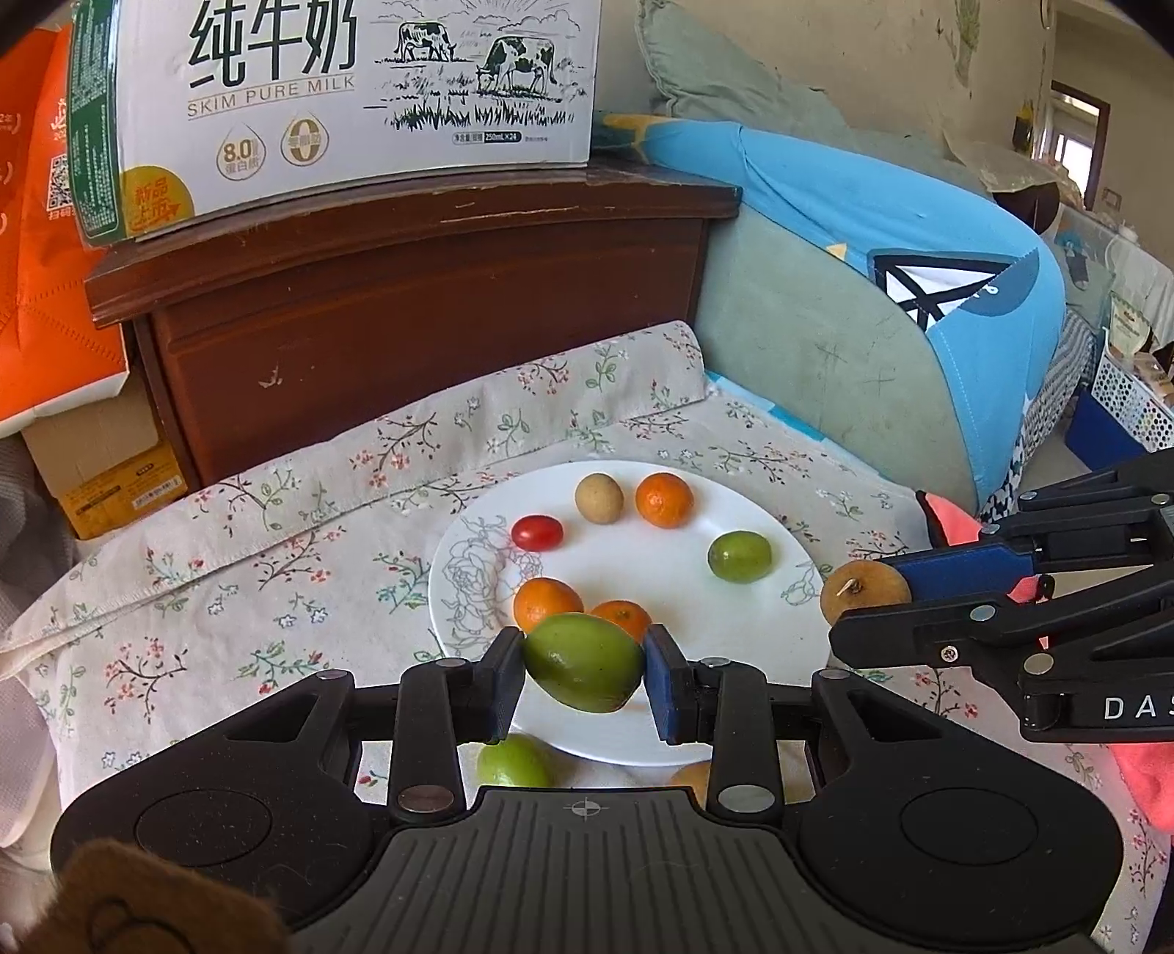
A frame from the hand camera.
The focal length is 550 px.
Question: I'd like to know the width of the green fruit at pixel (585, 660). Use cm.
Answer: 3.1

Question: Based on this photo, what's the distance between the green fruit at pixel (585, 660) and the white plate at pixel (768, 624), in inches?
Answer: 6.1

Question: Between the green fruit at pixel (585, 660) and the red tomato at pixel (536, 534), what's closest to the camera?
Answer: green fruit

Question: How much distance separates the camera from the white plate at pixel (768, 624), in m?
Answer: 0.262

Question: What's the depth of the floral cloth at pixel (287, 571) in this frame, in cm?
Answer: 27.1

